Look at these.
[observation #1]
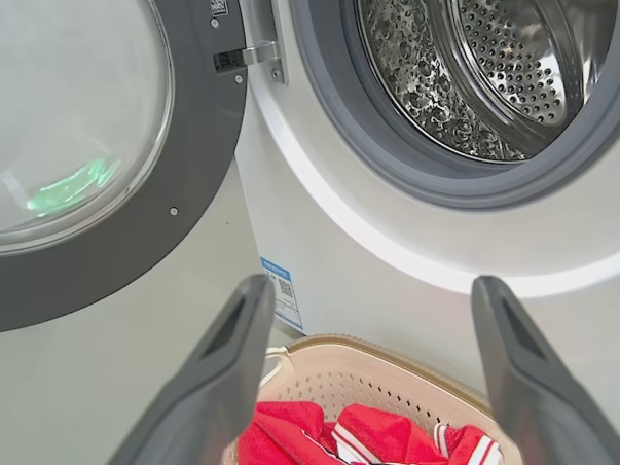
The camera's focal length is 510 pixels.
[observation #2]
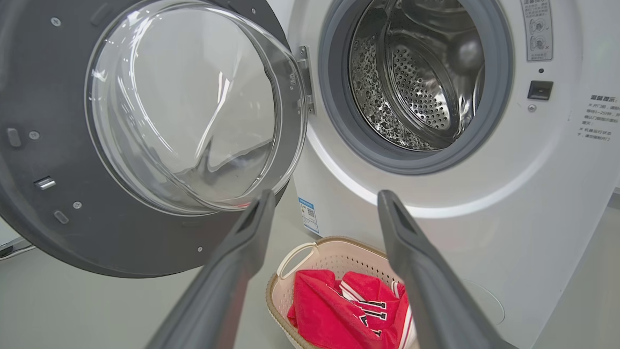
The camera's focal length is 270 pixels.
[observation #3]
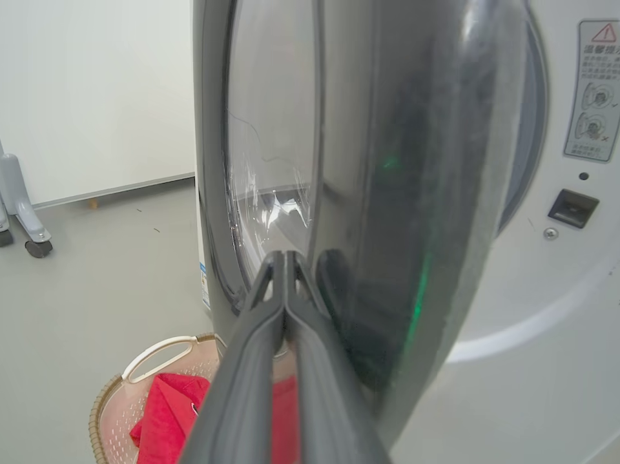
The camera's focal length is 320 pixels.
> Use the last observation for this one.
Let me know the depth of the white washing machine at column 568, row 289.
23.1 centimetres
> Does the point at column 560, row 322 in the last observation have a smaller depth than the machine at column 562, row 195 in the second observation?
Yes
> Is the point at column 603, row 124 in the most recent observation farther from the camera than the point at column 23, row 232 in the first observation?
No
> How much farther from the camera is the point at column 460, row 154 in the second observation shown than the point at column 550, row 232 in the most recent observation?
15.8 centimetres
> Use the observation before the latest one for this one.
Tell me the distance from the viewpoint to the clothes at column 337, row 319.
47.2 centimetres
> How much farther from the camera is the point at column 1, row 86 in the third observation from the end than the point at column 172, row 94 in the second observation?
7.1 centimetres
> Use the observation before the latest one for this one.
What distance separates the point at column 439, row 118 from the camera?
78.0 centimetres
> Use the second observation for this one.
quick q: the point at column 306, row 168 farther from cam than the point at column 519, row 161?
Yes
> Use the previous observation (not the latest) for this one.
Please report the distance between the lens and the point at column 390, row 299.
49.6 centimetres
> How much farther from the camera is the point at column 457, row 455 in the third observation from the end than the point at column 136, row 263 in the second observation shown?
14.4 centimetres
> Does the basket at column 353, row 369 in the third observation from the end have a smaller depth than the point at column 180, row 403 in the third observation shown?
No
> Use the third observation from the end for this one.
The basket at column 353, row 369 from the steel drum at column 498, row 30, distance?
54.8 centimetres
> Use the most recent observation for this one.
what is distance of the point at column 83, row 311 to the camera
67.9 centimetres
